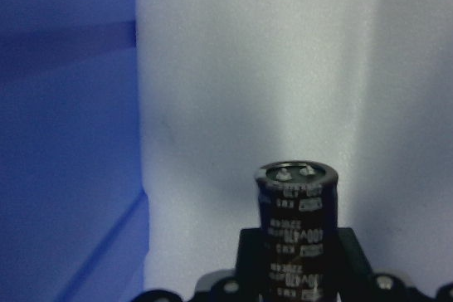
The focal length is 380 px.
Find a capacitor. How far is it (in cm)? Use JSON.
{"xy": [297, 190], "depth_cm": 12.5}
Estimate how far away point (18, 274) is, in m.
0.122
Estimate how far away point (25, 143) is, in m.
0.122
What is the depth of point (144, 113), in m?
0.198
